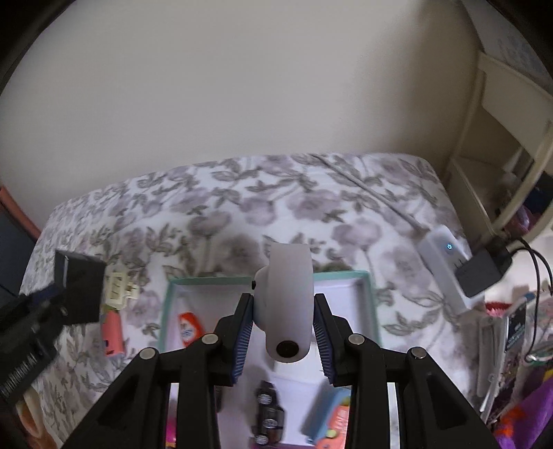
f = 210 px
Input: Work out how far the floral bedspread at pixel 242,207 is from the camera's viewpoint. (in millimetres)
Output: Around 313 millimetres
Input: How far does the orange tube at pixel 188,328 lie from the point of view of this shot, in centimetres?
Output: Around 20.3 centimetres
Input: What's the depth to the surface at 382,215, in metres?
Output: Around 0.277 metres
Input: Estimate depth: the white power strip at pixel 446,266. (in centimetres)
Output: Around 19.6 centimetres
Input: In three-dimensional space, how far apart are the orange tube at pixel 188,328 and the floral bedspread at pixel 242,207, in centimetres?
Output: Around 18.8 centimetres
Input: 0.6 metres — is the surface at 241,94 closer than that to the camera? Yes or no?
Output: Yes
